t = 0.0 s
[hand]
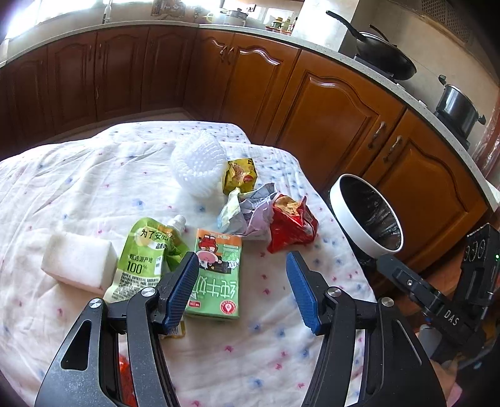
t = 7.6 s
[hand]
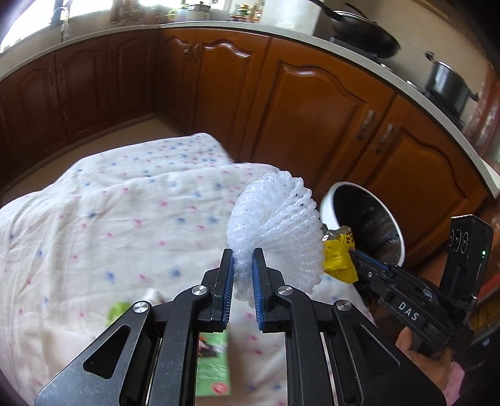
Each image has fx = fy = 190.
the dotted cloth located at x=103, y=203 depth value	23cm
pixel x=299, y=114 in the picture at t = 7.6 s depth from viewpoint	58cm
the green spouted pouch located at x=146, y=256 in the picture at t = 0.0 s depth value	16cm
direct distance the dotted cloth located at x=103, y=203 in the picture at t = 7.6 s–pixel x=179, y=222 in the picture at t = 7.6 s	12cm
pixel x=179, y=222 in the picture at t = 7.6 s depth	24cm
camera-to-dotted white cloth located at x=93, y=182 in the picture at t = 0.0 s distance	22cm
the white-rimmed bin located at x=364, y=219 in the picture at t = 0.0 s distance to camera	40cm
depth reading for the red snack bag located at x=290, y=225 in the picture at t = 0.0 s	22cm
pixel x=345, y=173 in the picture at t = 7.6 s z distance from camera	57cm
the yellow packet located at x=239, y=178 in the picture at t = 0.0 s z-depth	24cm
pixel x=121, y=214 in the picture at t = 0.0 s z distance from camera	20cm
